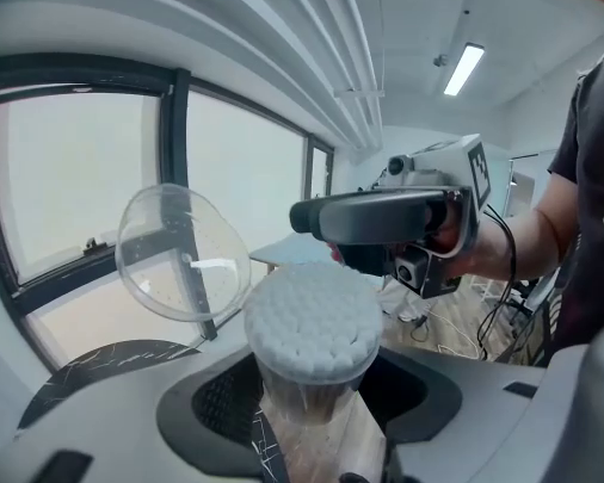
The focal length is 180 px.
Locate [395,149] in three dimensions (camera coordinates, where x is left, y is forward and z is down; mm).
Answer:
(-1745, 3009, -1763)

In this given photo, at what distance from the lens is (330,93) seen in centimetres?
134.3

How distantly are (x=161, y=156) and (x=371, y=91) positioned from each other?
1.483 metres

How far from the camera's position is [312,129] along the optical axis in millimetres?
1866

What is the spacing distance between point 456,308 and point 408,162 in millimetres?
2328

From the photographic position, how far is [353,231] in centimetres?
10.7

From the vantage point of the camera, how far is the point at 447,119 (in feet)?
8.018

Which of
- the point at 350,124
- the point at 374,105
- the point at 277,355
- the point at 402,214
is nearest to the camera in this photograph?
the point at 277,355

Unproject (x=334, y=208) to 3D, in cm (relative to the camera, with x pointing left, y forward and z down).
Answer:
(-2.0, 10.9, -2.1)

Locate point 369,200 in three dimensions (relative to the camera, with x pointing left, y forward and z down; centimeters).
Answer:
(-4.0, 10.3, -2.4)

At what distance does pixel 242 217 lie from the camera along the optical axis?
1409 millimetres

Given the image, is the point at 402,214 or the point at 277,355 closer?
the point at 277,355

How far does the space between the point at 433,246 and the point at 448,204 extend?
0.128 feet

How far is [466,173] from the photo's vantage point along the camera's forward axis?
0.343ft

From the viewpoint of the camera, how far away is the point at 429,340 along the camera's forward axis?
3.955 feet

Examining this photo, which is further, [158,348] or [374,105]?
[374,105]

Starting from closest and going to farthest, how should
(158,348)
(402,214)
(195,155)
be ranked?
(402,214)
(158,348)
(195,155)

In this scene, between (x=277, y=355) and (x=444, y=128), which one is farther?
(x=444, y=128)

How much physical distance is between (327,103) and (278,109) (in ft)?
1.954

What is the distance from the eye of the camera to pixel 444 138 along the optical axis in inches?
101.36

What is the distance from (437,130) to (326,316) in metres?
4.111

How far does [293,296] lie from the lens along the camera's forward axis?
0.064 metres

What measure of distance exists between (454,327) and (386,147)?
3.161 metres
